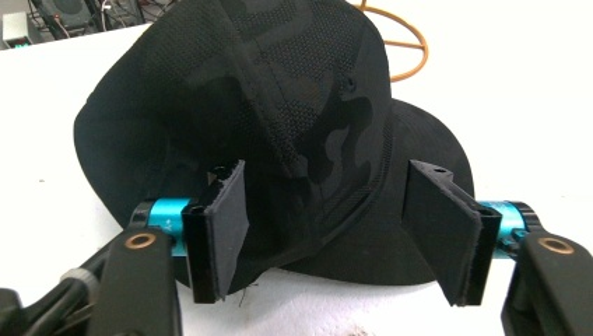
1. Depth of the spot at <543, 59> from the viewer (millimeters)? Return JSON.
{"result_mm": 367}
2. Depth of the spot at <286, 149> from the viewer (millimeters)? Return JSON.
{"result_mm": 139}
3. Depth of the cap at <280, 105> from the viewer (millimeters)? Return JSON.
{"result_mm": 134}
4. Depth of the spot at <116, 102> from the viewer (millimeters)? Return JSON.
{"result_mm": 144}
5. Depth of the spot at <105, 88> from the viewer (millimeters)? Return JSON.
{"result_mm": 145}
